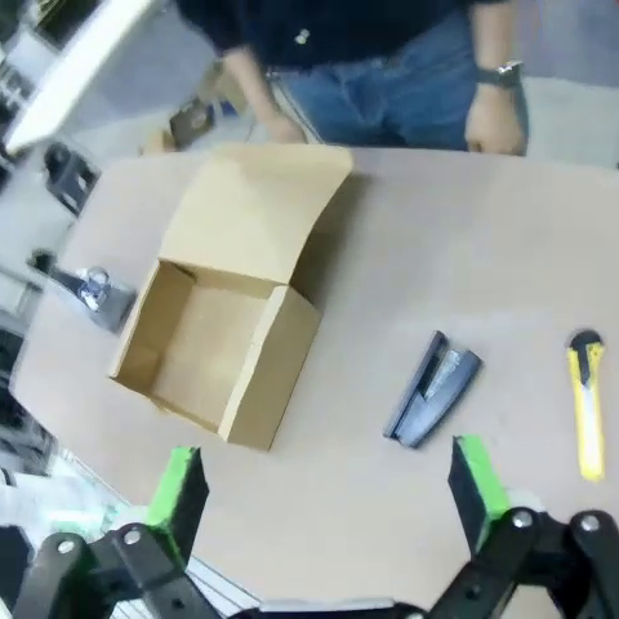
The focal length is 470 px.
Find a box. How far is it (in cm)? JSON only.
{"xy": [218, 335], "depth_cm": 63.8}
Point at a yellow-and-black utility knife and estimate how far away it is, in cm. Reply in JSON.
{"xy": [584, 348], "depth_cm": 39.4}
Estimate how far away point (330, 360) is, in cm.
54.0
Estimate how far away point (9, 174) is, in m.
3.926
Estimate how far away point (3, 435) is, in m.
1.992
